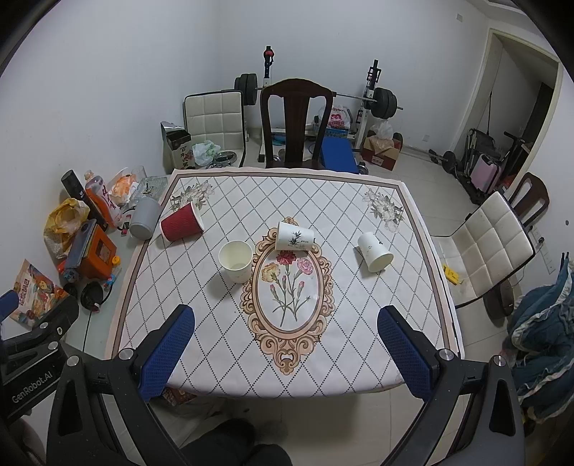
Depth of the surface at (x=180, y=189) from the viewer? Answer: 28.1 in.
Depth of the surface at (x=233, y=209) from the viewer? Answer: 26.1 in.
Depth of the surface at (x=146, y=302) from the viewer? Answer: 18.6 in.
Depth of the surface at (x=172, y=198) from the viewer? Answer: 27.0 in.
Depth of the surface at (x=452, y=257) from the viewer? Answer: 37.5 in.
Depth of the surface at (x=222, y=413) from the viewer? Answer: 30.7 in.
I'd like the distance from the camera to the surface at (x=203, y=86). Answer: 55.8 in.
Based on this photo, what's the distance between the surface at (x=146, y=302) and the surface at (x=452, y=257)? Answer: 53.6 in.
